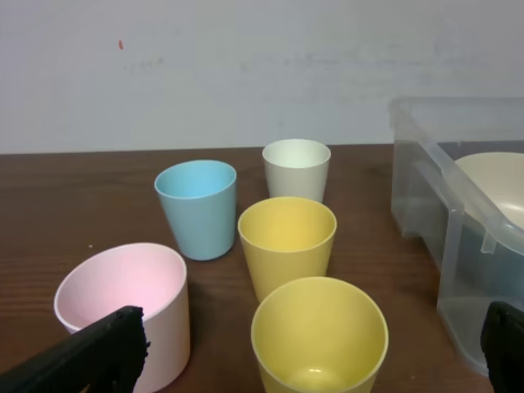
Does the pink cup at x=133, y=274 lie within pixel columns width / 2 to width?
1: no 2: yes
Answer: 1
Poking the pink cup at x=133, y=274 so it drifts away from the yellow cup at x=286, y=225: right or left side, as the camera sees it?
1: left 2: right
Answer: 2
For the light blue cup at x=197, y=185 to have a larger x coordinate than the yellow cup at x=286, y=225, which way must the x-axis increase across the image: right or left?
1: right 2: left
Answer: 2
